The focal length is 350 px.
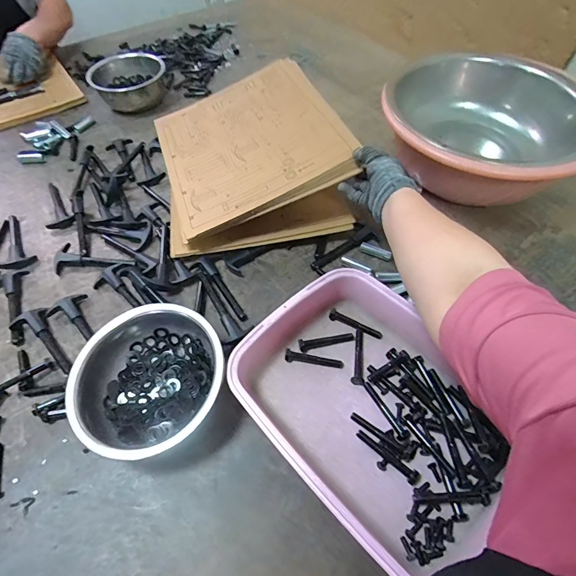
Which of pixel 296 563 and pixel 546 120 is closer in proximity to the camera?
pixel 296 563

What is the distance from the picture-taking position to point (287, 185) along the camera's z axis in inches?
21.57

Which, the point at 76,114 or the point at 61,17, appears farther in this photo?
the point at 61,17

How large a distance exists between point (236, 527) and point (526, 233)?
63.2 cm

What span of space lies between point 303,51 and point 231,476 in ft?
3.655

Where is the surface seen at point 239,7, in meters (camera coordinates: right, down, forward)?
(-0.168, -0.969, 1.216)

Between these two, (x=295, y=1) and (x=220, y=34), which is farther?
(x=295, y=1)

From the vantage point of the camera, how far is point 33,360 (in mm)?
487

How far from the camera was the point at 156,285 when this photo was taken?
1.719ft

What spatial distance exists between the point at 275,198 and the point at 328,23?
0.915 meters

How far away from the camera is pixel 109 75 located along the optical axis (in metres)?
0.860

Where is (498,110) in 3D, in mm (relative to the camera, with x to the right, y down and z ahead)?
(420, -354, 705)

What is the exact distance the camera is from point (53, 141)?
773 mm

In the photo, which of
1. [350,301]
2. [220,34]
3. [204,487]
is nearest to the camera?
[204,487]

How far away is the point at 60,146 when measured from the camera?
0.773m

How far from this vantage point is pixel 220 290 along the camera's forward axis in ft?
1.766

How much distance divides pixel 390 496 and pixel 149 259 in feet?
1.549

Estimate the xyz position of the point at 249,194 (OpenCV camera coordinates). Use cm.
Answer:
(-6.1, -14.8, 55.7)

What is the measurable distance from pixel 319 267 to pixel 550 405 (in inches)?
15.22

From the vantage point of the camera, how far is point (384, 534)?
365mm

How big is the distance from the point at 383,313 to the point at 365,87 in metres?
0.686

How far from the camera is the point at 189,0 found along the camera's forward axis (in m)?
2.046

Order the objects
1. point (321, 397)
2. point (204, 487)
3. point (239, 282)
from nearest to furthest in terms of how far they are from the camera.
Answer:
point (204, 487), point (321, 397), point (239, 282)
